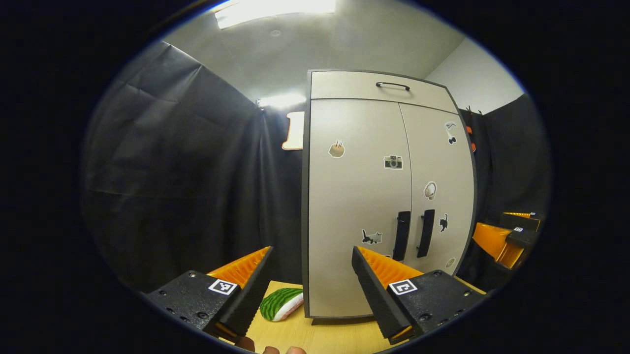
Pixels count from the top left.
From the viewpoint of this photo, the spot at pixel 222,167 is 0.64 meters away.
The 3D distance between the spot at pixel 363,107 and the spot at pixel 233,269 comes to 0.44 meters.
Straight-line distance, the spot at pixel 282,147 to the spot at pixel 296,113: 0.29 meters.
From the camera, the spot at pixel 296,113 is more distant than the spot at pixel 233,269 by 0.89 meters.
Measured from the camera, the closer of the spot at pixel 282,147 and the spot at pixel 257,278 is the spot at pixel 257,278.
